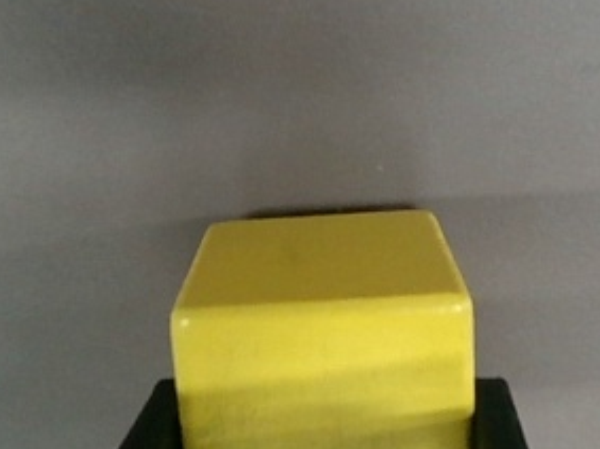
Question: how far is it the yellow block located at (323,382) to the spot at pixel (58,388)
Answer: 9.0 centimetres

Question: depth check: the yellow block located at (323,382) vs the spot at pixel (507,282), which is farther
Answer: The spot at pixel (507,282)

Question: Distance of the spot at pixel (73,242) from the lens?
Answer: 19.1 centimetres

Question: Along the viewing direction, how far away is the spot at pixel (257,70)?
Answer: 17.5 centimetres

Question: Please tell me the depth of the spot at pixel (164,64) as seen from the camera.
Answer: 17.5 centimetres

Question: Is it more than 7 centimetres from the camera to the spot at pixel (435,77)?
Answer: Yes

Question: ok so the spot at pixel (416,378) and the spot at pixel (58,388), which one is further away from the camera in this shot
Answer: The spot at pixel (58,388)

